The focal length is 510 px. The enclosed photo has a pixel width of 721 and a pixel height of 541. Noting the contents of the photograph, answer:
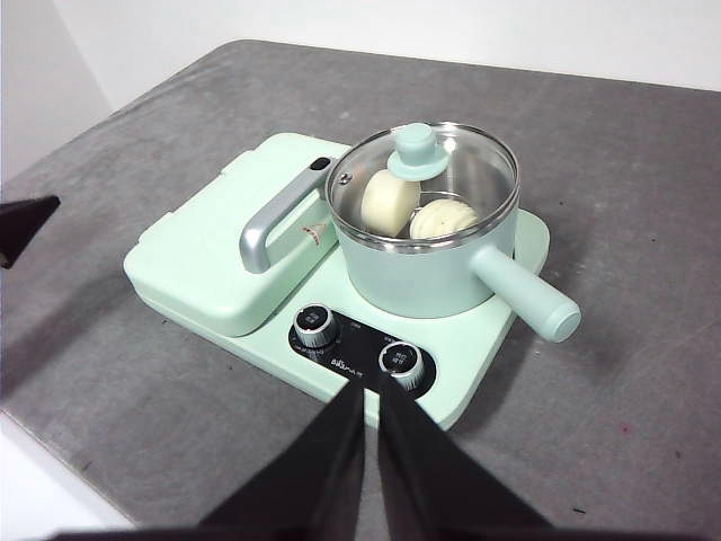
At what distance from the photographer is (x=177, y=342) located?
1.711ft

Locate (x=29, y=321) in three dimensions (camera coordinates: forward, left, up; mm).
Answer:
(578, 385, -60)

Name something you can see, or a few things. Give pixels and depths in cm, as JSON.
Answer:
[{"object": "small steamer", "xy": [428, 241], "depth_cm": 36.4}, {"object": "dark grey table", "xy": [631, 428], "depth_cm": 38.8}, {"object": "steel handle", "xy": [276, 215], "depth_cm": 44.4}]

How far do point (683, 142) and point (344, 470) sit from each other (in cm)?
67.3

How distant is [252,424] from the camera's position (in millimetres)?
442

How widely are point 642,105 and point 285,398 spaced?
23.29 inches

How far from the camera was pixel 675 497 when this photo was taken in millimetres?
350

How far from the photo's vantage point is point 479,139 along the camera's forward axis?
43.6 cm

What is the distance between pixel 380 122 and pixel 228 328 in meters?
0.44

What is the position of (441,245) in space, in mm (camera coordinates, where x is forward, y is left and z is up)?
(365, -51, 17)

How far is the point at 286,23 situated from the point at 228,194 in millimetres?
615

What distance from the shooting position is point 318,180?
1.536 ft

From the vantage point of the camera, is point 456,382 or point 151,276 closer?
point 456,382

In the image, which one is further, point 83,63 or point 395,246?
point 83,63

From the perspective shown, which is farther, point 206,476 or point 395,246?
point 206,476

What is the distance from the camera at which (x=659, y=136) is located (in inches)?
24.65

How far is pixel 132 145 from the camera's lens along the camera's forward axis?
0.83 m

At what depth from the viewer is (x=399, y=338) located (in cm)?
41.0
